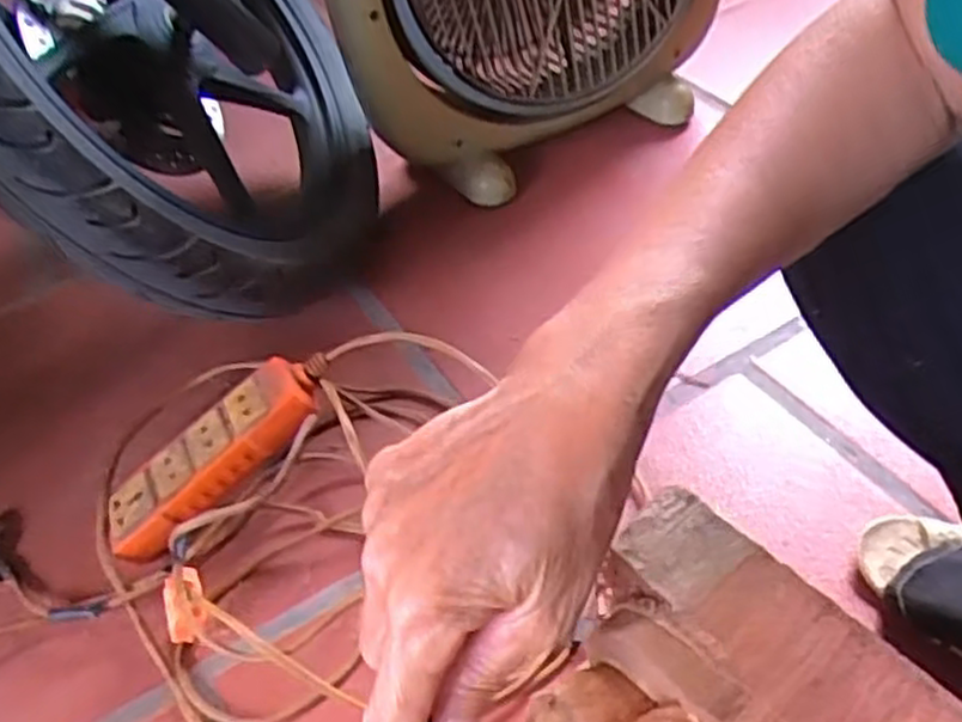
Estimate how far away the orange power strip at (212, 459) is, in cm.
70.3
